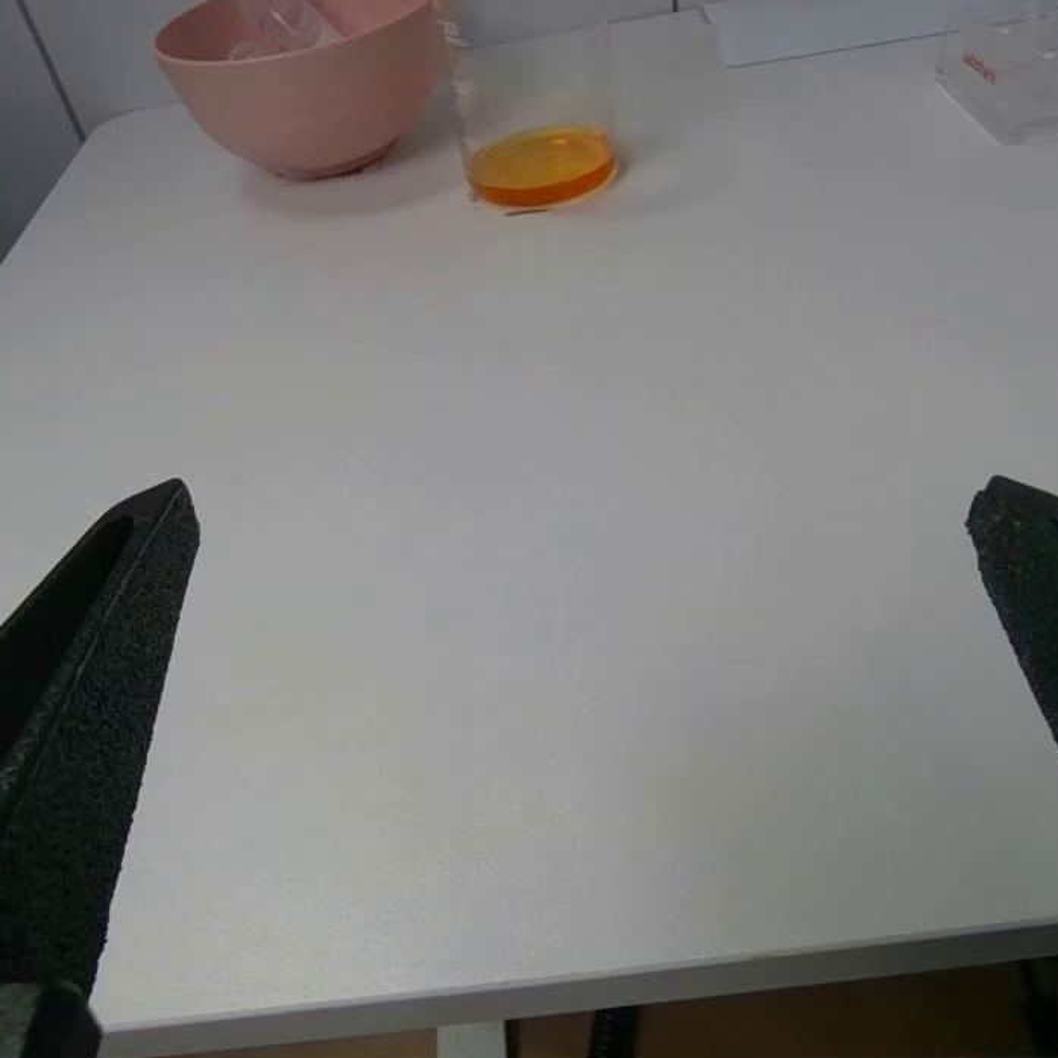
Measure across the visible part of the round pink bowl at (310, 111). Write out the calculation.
Real size ≈ 12.4 cm
Edge pixels: (175, 88), (431, 88)
Size in the image = 431 − 175 = 256 px
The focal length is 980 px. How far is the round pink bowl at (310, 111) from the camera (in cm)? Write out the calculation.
Depth = focal length × real size / size in the image = 980 × 12.4 / 256 = 47.5 cm
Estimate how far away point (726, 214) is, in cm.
41.5
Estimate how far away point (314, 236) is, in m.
0.460
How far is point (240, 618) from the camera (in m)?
0.299
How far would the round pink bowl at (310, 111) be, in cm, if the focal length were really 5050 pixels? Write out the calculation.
Depth = focal length × real size / size in the image = 5050 × 12.4 / 256 = 244.6 cm
